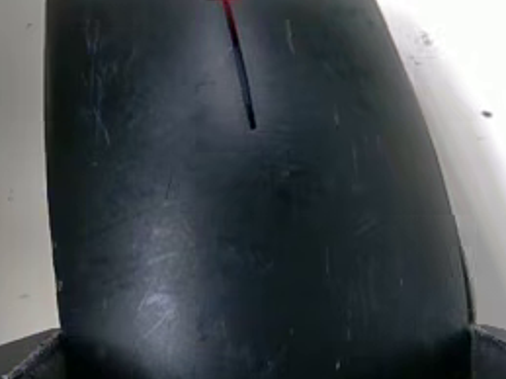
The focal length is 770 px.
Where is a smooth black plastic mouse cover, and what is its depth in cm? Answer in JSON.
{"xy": [262, 294], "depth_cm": 9.0}
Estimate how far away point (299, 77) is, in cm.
10.5
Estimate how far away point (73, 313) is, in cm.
9.5
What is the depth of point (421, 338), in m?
0.092
